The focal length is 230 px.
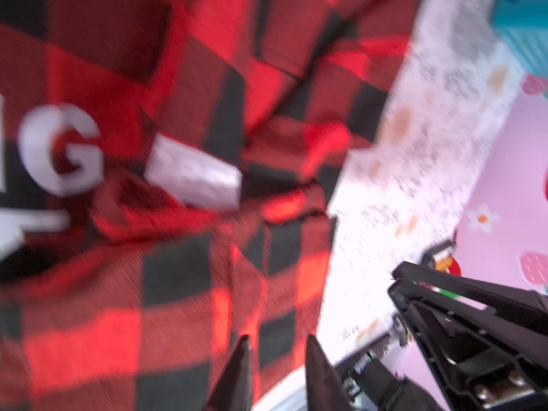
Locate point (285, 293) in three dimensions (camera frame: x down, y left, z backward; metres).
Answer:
(0.066, -0.009, -0.181)

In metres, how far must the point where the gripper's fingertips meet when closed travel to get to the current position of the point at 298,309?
0.113

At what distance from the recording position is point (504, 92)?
1.278 ft

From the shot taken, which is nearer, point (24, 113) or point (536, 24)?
point (24, 113)

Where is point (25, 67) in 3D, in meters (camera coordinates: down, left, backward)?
(-0.047, 0.091, -0.089)

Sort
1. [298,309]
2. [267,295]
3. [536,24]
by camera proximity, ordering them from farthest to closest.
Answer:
[536,24] → [298,309] → [267,295]

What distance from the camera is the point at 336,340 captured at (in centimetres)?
35.5

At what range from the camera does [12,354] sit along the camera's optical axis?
93 millimetres

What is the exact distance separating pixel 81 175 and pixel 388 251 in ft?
1.213

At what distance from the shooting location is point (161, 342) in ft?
0.403

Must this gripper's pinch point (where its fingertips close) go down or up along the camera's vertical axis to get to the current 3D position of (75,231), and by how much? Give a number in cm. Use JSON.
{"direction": "up", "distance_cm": 4.1}

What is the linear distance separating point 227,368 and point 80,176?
10.2 cm

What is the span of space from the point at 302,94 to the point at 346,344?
38.7 centimetres

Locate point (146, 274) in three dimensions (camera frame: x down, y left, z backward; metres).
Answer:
(0.030, 0.059, -0.109)

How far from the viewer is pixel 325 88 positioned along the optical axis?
0.498ft

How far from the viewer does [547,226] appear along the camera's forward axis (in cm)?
42.9

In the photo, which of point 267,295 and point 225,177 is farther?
point 267,295

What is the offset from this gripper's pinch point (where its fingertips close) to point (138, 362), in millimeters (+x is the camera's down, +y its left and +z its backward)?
(23, 73, -27)

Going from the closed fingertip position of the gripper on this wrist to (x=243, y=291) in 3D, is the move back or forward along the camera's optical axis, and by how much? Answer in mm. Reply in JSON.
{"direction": "forward", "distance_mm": 56}

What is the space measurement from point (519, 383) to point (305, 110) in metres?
0.184

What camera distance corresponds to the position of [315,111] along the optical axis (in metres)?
0.153

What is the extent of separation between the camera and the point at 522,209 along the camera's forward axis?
0.455 metres

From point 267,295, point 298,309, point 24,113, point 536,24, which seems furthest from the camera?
point 536,24

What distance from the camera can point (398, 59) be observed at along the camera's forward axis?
168 millimetres

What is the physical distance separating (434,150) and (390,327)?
0.361 m

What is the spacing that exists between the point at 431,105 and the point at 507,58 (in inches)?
8.03
